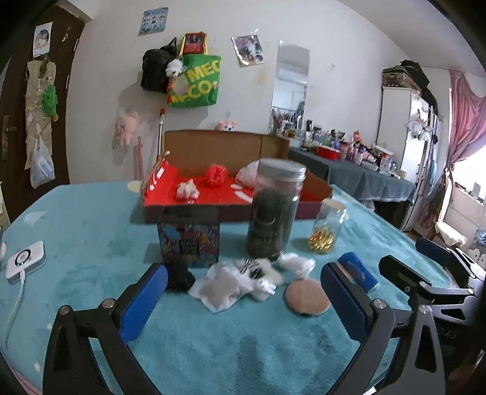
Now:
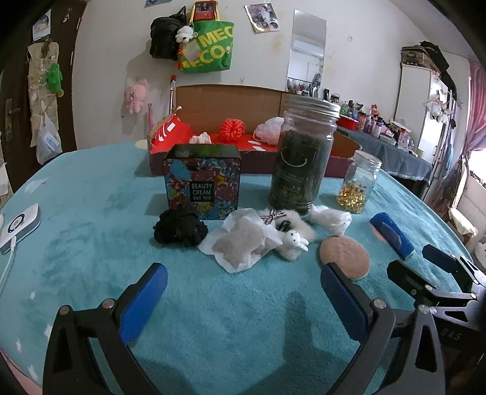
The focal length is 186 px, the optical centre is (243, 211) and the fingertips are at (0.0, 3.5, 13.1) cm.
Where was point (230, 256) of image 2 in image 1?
[212, 299]
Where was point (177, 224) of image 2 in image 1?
[171, 275]
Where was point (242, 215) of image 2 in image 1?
[222, 266]
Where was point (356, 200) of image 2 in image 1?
[324, 243]
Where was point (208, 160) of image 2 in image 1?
[193, 224]
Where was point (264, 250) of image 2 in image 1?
[239, 294]
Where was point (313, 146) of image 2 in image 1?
[280, 207]
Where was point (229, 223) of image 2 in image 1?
[212, 273]
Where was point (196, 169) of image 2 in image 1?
[184, 230]
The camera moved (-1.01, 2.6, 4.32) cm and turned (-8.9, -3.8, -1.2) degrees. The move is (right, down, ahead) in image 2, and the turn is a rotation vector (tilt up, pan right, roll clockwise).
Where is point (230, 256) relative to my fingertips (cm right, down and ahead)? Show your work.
Same point in image 1: (212, 299)
Lens distortion: small
With the camera's turn undone = (212, 299) rotated by (8.9, 3.8, 1.2) degrees = (225, 265)
Parallax in y = 265 - 256 = 9 px, too small to triangulate
Estimated depth ≈ 14.0 cm
Right of the camera = (x - centre x) · depth / focal length = (230 - 243) · 14.0 / 186 = -1.0 cm
Down from the camera = (y - centre y) · depth / focal length = (256 - 211) · 14.0 / 186 = 3.4 cm
Offset = (right, down, depth) - fingertips = (-1.0, 3.4, 14.0) - (0.0, 3.5, 13.1) = (-1.0, -0.1, 0.9) cm
Would the fingertips close on that exact spot? maybe
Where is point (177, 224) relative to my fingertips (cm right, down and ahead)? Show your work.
Same point in image 1: (171, 275)
Lens distortion: too large to triangulate
Estimated depth ≈ 13.7 cm
Right of the camera ≈ -5.1 cm
Down from the camera ≈ 1.1 cm
Offset = (right, down, depth) - fingertips = (-5.1, 1.1, 13.7) - (0.0, 3.5, 13.1) = (-5.1, -2.4, 0.6) cm
Would the fingertips close on that exact spot? no
